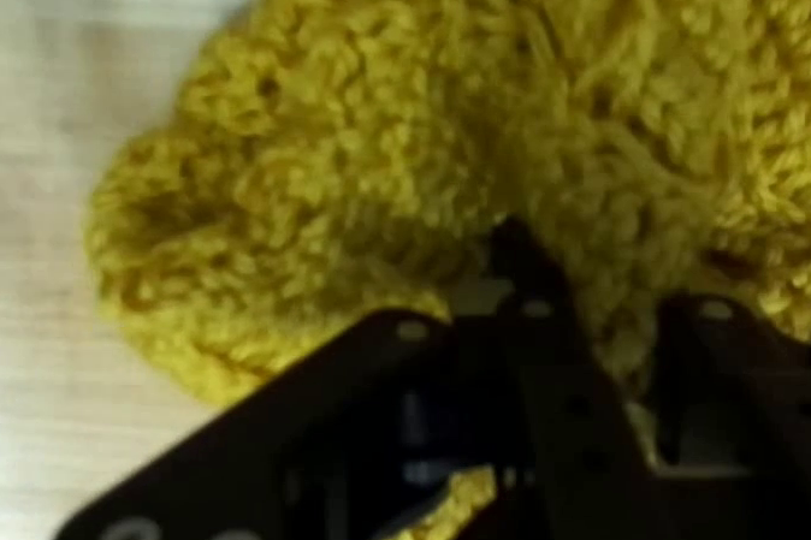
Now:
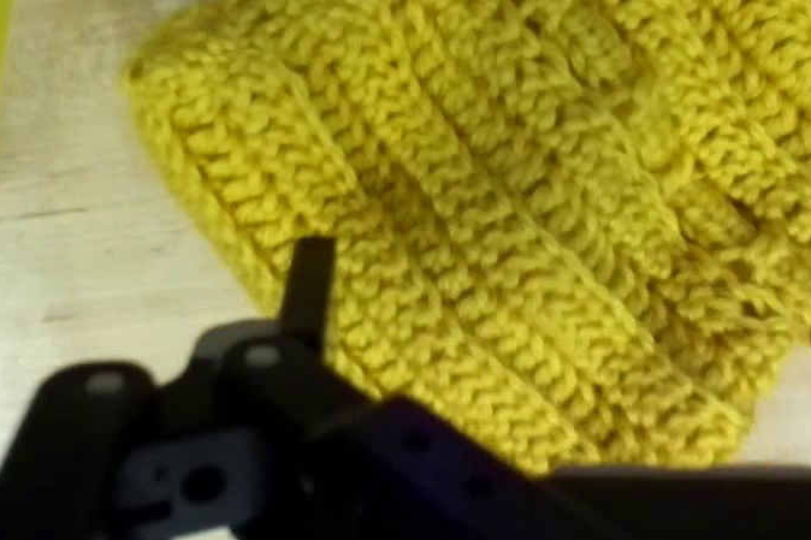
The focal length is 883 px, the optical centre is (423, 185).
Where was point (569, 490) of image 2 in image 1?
on the gripper
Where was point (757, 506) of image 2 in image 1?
on the gripper
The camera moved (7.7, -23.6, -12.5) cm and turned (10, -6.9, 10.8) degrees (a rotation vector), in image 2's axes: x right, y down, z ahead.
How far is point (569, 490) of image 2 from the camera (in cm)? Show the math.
Same point in image 1: it moves with the camera, so can't triangulate
Depth ~ 9.4 cm
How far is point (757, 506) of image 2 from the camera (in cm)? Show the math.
Same point in image 1: it moves with the camera, so can't triangulate
Depth ~ 9.2 cm
